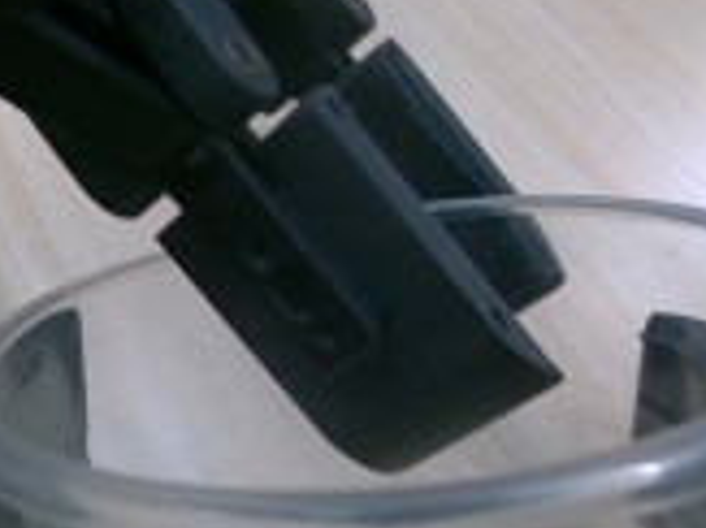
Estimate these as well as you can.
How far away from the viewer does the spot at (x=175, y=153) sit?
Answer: about 8.7 cm
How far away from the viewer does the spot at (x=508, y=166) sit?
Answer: about 31.0 cm
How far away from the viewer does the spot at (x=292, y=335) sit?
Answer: about 7.8 cm
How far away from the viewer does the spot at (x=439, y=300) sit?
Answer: about 7.6 cm
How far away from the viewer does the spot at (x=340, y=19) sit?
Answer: about 13.3 cm
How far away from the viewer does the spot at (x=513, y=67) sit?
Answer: about 35.7 cm
